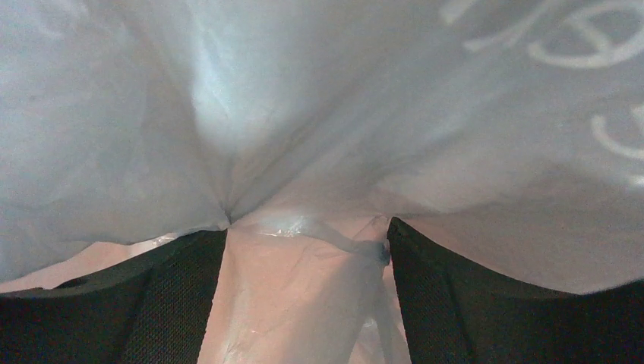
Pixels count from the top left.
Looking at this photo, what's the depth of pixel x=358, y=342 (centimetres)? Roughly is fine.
approximately 16 cm
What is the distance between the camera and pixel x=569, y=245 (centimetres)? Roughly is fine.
approximately 15 cm
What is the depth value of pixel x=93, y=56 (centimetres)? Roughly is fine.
approximately 15 cm
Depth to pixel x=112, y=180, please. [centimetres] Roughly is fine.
approximately 16 cm
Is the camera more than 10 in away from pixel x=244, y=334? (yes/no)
no
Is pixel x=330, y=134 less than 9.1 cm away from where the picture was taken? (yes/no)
no
